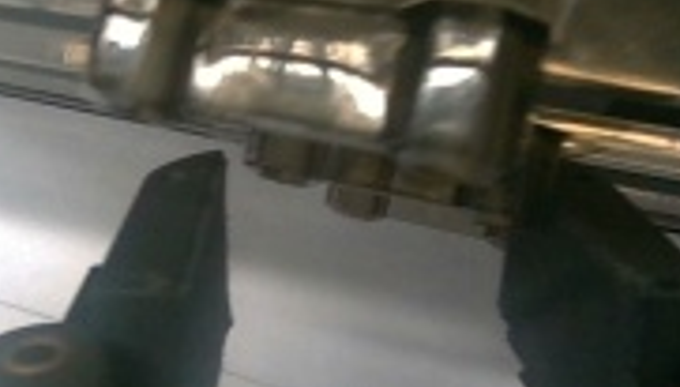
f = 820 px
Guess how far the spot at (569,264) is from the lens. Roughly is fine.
8 centimeters
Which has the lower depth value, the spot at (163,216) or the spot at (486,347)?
the spot at (163,216)
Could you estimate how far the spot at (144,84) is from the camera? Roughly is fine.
5 centimeters
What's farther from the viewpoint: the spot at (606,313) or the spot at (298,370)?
the spot at (298,370)
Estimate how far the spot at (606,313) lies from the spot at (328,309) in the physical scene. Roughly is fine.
8 centimeters
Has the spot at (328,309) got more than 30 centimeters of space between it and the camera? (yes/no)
no
